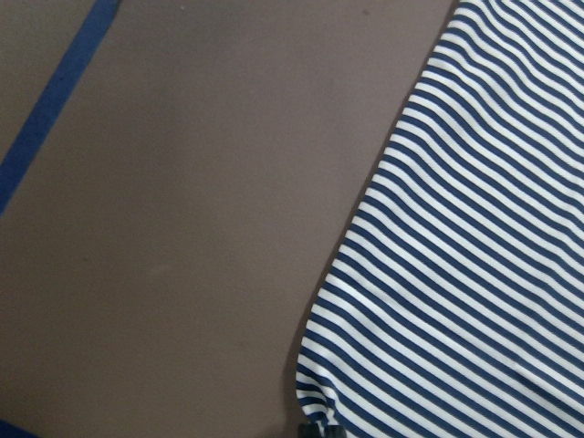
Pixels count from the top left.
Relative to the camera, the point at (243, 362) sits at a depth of 16.4 cm.
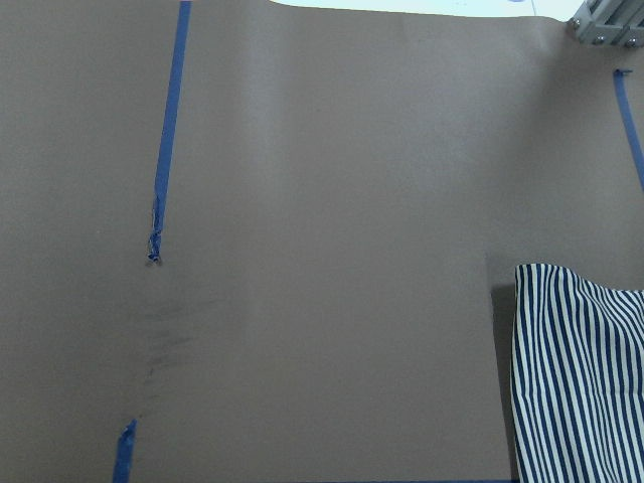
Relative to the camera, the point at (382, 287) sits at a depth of 34.2 cm.
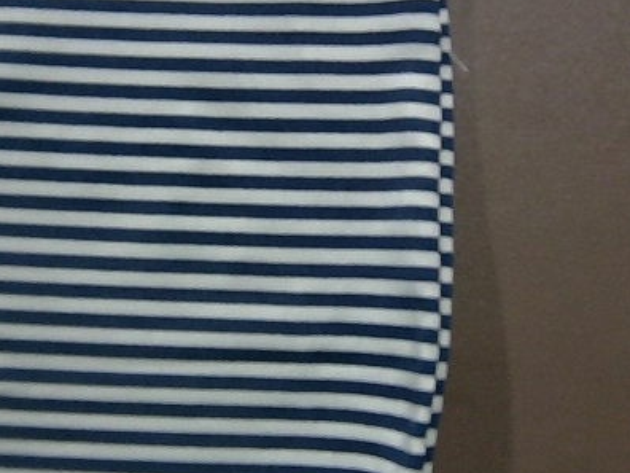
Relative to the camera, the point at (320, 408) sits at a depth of 16.4 cm.
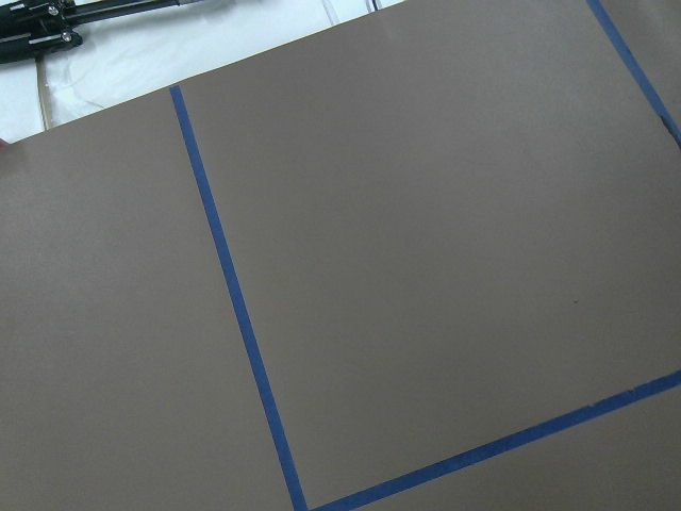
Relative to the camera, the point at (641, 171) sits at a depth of 42.2 cm.
